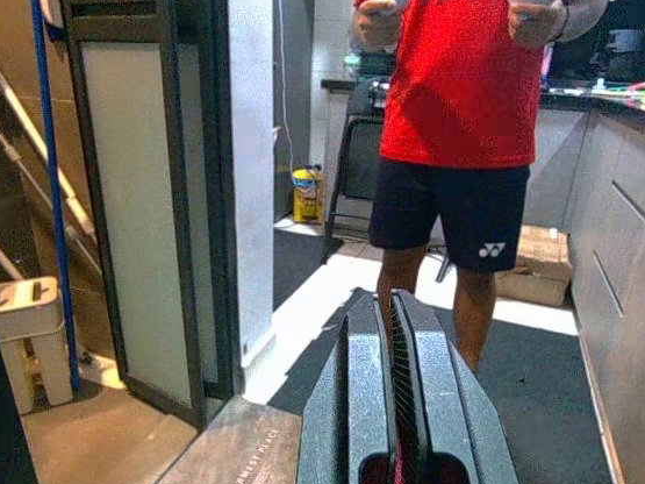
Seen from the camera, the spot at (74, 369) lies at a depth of 131 cm.
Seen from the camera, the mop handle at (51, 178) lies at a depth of 115 cm.
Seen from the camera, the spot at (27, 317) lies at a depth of 116 cm.
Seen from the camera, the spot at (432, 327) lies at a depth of 9 cm.
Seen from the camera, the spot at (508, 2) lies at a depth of 87 cm.
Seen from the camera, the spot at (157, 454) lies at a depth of 112 cm.
